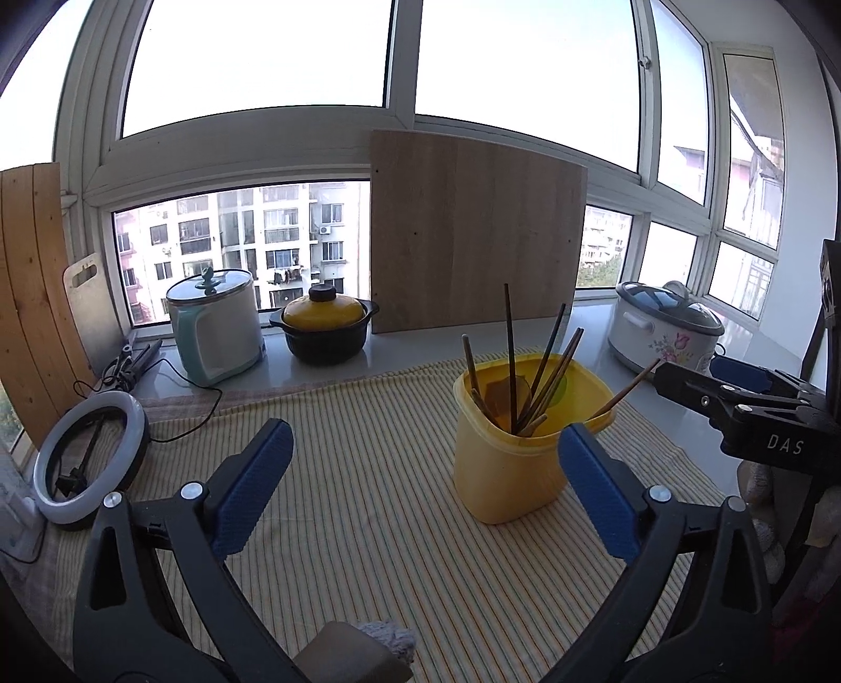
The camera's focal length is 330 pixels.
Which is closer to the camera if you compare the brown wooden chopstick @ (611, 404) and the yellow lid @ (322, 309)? brown wooden chopstick
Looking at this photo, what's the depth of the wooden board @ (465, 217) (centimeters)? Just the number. 63.1
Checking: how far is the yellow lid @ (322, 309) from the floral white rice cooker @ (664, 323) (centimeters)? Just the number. 60.6
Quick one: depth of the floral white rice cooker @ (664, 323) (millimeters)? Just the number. 469
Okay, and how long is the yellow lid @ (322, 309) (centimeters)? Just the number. 13.9
